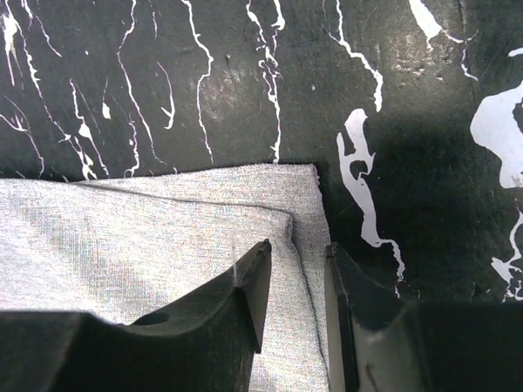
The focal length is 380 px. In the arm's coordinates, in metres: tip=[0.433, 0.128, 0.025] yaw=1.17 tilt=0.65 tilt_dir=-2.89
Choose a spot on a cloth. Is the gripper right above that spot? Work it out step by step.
Cloth: at (102, 247)
Where the gripper would land: (305, 239)
Error right in the image ≈ -0.122 m
Error up in the image ≈ -0.027 m
Image right, in the arm's axes = (cos(yaw), sin(yaw)) = (cos(1.17), sin(1.17)) = (0.390, 0.921)
Image up, in the arm's axes = (-sin(yaw), cos(yaw)) = (-0.921, 0.390)
Move = error right × image right + error up × image up = -0.122 × (0.390, 0.921) + (-0.027) × (-0.921, 0.390) = (-0.023, -0.123) m
Goal = tip + move = (0.433, 0.128) + (-0.023, -0.123) = (0.410, 0.005) m
Length of the move = √((-0.023)² + (-0.123)²) = 0.125 m
Lined up (within 0.02 m)? 0.125 ≥ 0.02, so no
